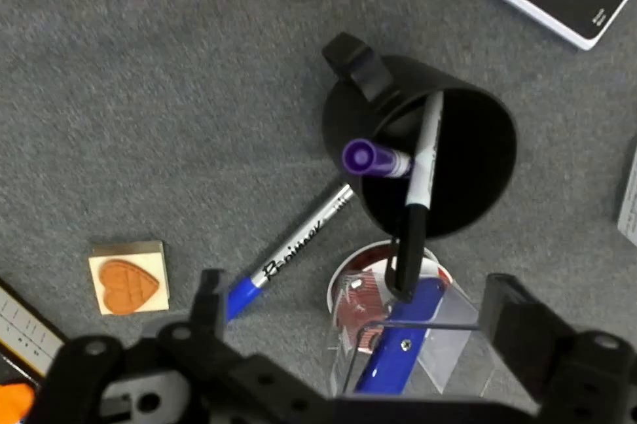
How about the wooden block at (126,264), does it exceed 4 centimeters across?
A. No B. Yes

B. Yes

